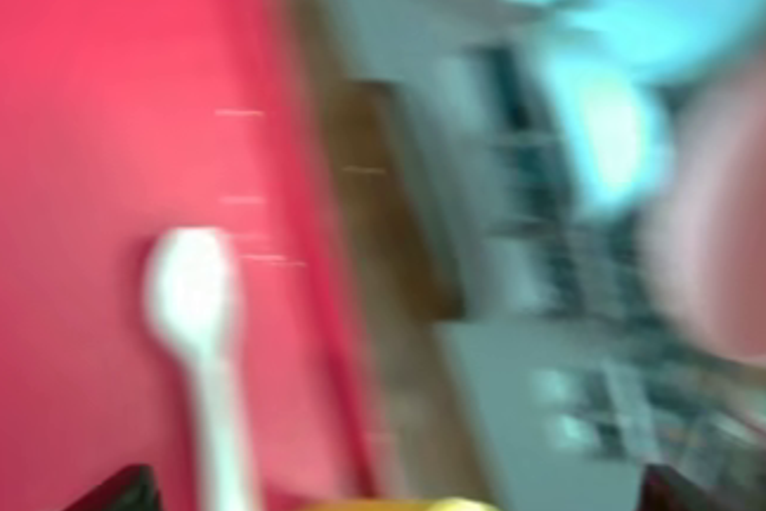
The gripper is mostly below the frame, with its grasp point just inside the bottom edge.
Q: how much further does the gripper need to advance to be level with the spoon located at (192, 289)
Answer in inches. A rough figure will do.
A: 8 inches
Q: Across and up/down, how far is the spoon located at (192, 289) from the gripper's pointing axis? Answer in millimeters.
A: 84 millimeters to the left, then 83 millimeters down
